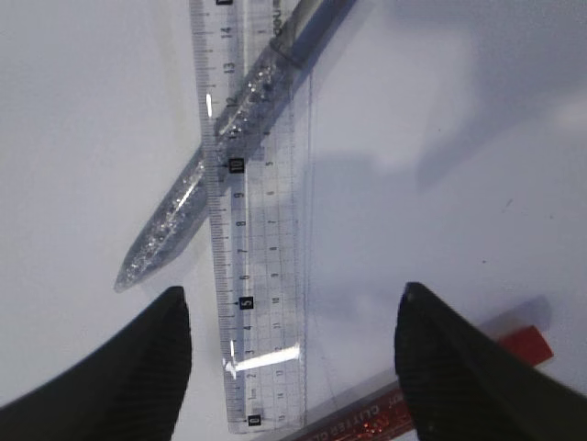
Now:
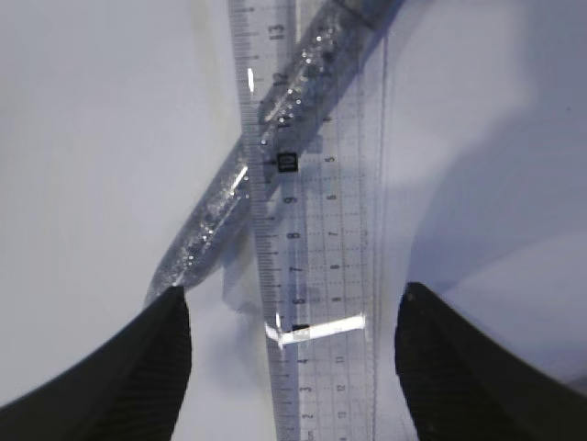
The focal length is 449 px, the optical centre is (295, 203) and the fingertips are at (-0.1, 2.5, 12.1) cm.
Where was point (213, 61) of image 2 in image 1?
[177, 88]
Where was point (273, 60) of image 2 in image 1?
[226, 88]
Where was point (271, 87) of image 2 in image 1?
[225, 108]
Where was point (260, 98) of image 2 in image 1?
[216, 116]
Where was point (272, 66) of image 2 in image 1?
[226, 92]
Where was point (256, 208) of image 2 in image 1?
[211, 201]
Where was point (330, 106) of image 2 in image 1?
[269, 123]
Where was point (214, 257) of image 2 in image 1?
[176, 243]
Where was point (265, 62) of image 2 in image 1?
[220, 89]
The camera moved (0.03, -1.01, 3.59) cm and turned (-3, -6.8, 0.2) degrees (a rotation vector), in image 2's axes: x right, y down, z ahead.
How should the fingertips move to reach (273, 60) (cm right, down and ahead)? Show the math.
Same point in image 1: (226, 88)
Lens distortion: small
With the camera's turn undone = (226, 88) rotated by (3, 6.8, -0.2) degrees = (279, 64)
Shift in x = 279 - 273 = 6 px, too small to triangulate
Depth by eye: about 11.0 cm
Right of the camera = (x - centre x) * depth / focal length = (273 - 295) * 11.0 / 449 = -0.5 cm
Down from the camera = (y - centre y) * depth / focal length = (60 - 203) * 11.0 / 449 = -3.5 cm
From the fingertips = (right, down, depth) - fingertips = (-0.5, -3.5, 11.0) - (-0.1, 2.5, 12.1) = (-0.4, -6.0, -1.1) cm
Is that point where the fingertips would close? no
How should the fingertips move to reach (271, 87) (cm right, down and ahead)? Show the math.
Same point in image 1: (225, 108)
Lens distortion: small
With the camera's turn undone = (225, 108) rotated by (3, 6.8, -0.2) degrees = (278, 85)
Shift in x = 278 - 271 = 7 px, too small to triangulate
Depth by eye: about 11.1 cm
Right of the camera = (x - centre x) * depth / focal length = (271 - 295) * 11.1 / 449 = -0.6 cm
Down from the camera = (y - centre y) * depth / focal length = (87 - 203) * 11.1 / 449 = -2.9 cm
From the fingertips = (right, down, depth) - fingertips = (-0.6, -2.9, 11.1) - (-0.1, 2.5, 12.1) = (-0.5, -5.4, -1.0) cm
Is that point where the fingertips would close? no
